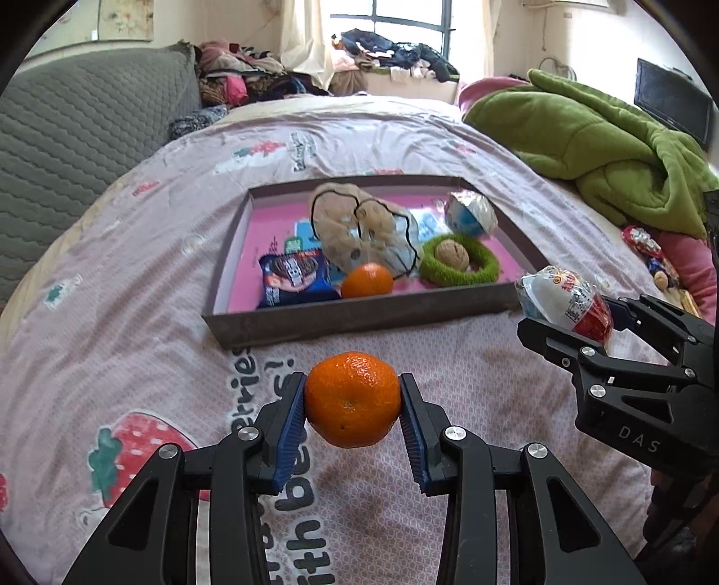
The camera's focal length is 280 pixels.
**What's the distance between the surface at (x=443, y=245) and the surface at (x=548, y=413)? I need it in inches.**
That's roughly 6.5 inches.

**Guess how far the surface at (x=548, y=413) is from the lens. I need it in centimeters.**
About 15.0 centimeters.

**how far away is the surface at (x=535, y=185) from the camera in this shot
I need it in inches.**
Looks like 16.5 inches.

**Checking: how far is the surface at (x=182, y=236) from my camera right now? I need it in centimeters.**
Roughly 29.1 centimeters.

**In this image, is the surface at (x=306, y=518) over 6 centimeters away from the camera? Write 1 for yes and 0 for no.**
1

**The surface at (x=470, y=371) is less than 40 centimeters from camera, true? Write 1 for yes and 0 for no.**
1

